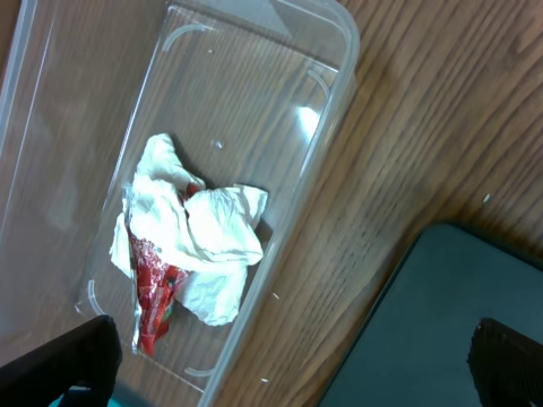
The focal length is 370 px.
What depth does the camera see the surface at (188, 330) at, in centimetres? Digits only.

32.3

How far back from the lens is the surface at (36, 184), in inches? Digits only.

10.5

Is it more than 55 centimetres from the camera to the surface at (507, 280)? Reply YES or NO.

NO

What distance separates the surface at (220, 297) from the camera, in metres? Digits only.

0.269

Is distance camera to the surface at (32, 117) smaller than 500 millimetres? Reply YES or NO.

YES

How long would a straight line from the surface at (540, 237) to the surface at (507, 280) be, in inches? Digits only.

1.4

